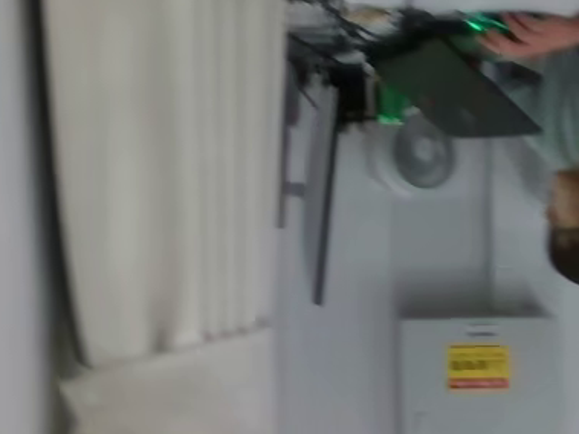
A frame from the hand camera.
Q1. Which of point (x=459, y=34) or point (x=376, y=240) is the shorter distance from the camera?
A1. point (x=459, y=34)

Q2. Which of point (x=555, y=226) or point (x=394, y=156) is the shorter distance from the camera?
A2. point (x=555, y=226)

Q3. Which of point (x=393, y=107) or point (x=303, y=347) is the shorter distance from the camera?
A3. point (x=393, y=107)

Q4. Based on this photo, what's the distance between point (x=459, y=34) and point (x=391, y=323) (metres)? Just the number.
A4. 2.0

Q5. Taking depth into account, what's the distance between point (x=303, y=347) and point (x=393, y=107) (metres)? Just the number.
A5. 1.4

